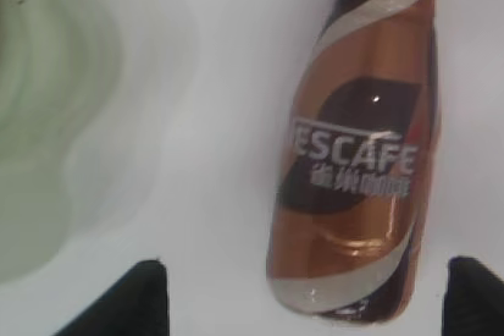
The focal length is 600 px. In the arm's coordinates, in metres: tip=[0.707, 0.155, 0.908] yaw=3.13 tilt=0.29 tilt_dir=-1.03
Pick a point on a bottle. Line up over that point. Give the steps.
Bottle: at (364, 115)
Where the gripper would land: (341, 207)
Gap right in the image ≈ 0.007 m
Gap up in the image ≈ 0.031 m
Image right, in the arm's axes = (cos(yaw), sin(yaw)) = (cos(3.13), sin(3.13)) = (-1.000, 0.012)
Image up, in the arm's axes = (-sin(yaw), cos(yaw)) = (-0.012, -1.000)
Move = gap right × image right + gap up × image up = 0.007 × (-1.000, 0.012) + 0.031 × (-0.012, -1.000) = (-0.007, -0.031) m
New position = tip + move = (0.707, 0.155) + (-0.007, -0.031) = (0.700, 0.124) m
Distance to move = √((-0.007)² + (-0.031)²) = 0.032 m
Lined up to begin with (within 0.02 m)? 0.032 ≥ 0.02, so no
